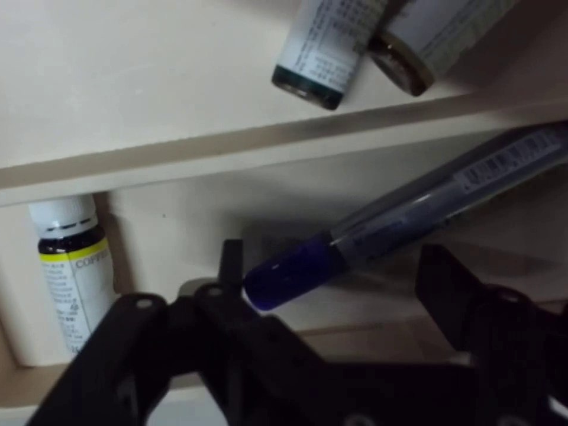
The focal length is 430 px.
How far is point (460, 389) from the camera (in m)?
0.089
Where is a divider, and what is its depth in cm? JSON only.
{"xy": [228, 156], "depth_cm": 13.7}
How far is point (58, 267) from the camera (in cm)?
15.3
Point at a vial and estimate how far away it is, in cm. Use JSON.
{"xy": [77, 278], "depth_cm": 15.5}
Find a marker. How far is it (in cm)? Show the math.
Pixel: (394, 219)
Edge pixels: (406, 184), (431, 233)
Apparent span = √((431 − 406)² + (233 − 184)²) = 55 px
Actual span ≈ 1.9 cm
Depth = focal length × actual span / apparent span = 430 × 1.9 / 55 = 14.9 cm
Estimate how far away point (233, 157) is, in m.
0.137
